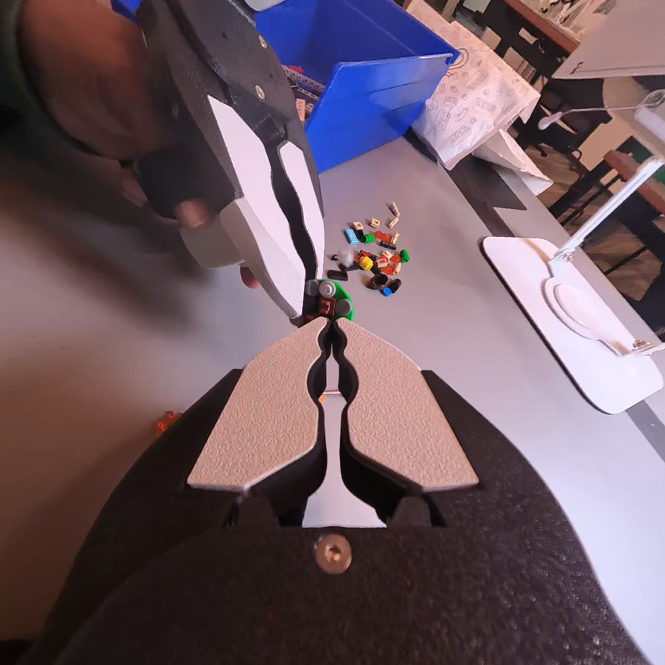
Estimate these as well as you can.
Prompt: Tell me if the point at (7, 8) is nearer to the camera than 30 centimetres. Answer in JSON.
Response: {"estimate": true}

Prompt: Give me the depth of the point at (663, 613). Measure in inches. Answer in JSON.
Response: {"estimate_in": 7.6}

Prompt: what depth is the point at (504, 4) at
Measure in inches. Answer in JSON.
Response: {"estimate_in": 63.0}

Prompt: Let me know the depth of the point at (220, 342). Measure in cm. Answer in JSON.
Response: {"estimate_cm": 18.5}

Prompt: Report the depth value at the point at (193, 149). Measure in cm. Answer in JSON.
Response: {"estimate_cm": 11.7}

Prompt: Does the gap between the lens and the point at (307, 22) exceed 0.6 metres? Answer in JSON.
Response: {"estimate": false}

